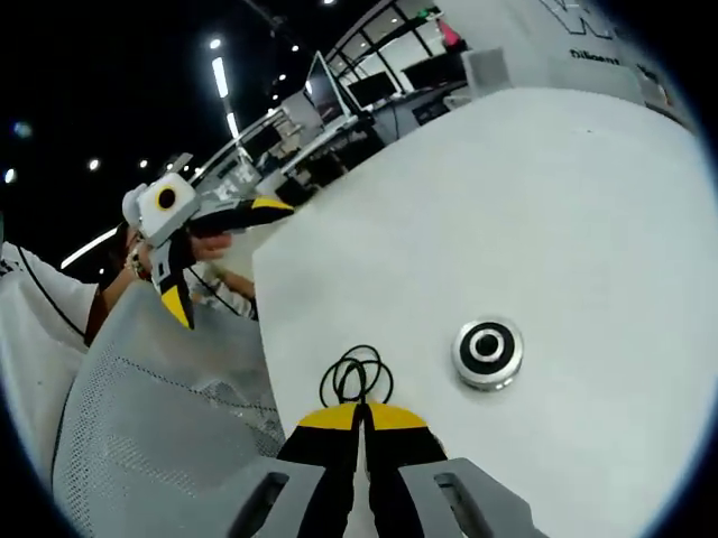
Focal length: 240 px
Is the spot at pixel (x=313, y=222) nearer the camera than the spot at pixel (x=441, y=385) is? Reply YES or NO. NO
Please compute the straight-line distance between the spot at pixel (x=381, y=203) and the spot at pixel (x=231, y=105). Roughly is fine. 465 centimetres
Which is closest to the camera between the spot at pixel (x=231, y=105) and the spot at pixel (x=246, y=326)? the spot at pixel (x=246, y=326)
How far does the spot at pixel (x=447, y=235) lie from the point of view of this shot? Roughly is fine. 21 centimetres
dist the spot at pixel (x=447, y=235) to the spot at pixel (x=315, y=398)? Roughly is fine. 19 centimetres
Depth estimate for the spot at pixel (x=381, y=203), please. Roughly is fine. 33 centimetres
